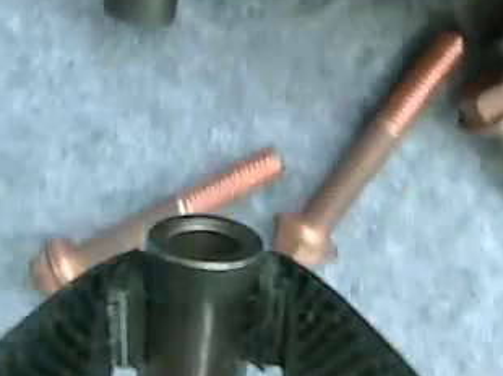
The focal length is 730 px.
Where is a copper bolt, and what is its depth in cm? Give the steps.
Position in the image: (64, 260)
Opposite edges: (30, 276), (277, 152)
Size in the image = sqrt((277 - 30)^2 + (276 - 152)^2) = 276 px
Real size: about 7.8 cm
Depth = focal length * real size / size in the image = 730 * 7.8 / 276 = 20.6 cm
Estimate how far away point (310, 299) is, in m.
0.11
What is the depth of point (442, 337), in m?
0.22
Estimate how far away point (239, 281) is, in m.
0.11
